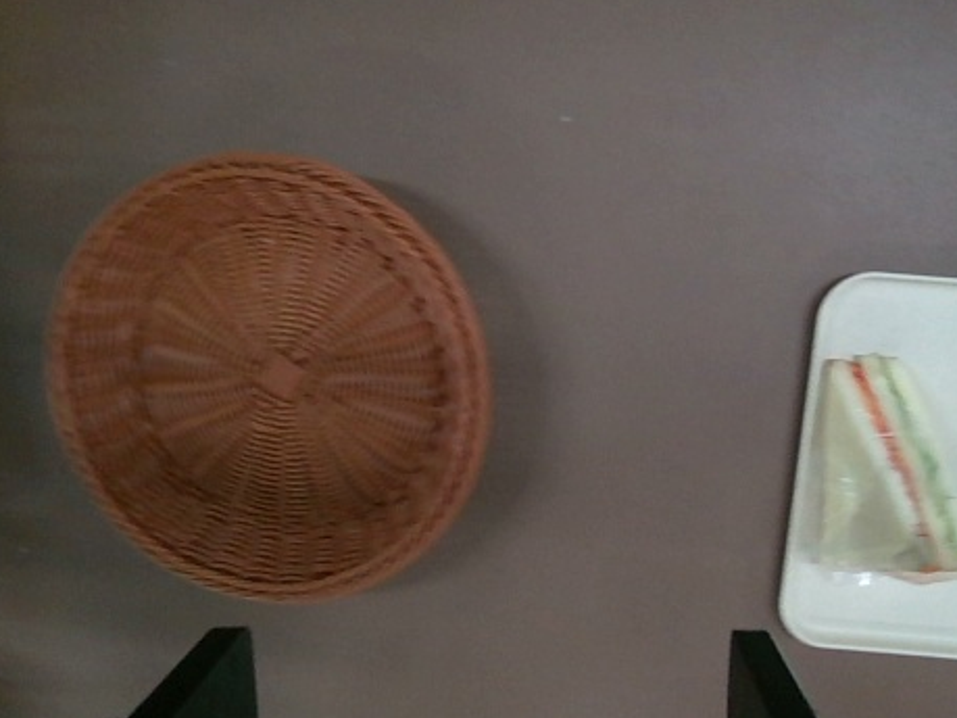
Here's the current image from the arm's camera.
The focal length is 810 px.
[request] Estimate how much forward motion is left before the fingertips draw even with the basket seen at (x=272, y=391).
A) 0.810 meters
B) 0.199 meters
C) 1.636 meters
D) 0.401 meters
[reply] D) 0.401 meters
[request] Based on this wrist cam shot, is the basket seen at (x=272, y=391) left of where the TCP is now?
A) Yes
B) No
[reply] A) Yes
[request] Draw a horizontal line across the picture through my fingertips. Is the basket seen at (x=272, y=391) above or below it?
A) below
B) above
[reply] B) above
